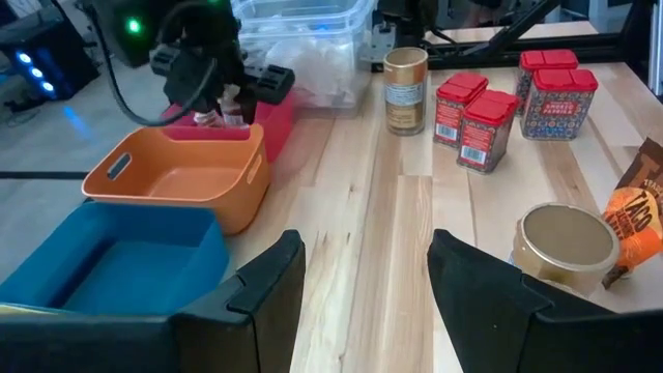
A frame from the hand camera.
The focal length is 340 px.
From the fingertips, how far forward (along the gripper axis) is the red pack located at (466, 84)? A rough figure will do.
About 37 centimeters

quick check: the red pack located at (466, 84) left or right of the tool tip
Right

